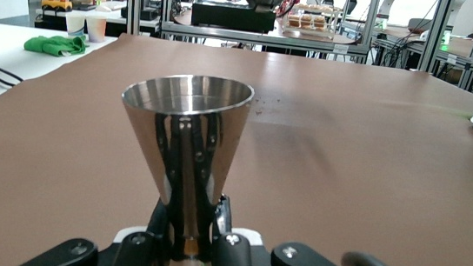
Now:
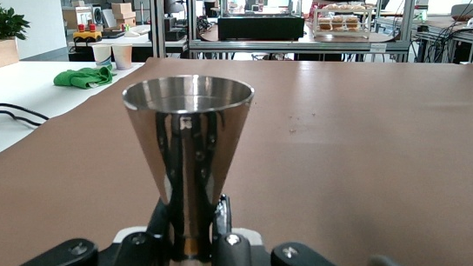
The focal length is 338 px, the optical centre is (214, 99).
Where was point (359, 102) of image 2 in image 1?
[320, 93]
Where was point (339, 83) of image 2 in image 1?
[303, 75]
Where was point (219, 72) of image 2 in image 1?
[192, 55]
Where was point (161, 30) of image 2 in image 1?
[137, 9]
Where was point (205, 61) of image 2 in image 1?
[176, 43]
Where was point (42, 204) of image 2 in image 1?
[23, 155]
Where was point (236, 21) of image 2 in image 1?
[211, 8]
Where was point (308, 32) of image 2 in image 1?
[277, 27]
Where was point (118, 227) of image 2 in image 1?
[99, 178]
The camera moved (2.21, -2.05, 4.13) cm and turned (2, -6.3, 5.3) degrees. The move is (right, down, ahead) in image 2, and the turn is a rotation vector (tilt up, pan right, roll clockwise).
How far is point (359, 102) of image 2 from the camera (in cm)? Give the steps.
Match in image 1: (320, 93)
Lens distortion: small
Without the rotation = (320, 93) rotated by (-2, 6.3, -5.3) degrees = (362, 93)
Disparity in y = 93 - 102 = -9 px, too small to triangulate
Depth ≈ 78.2 cm
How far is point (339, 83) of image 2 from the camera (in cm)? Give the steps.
Match in image 1: (303, 75)
Lens distortion: small
Without the rotation = (303, 75) rotated by (-2, 6.3, -5.3) degrees = (342, 76)
Disparity in y = 76 - 83 = -7 px, too small to triangulate
Depth ≈ 95.4 cm
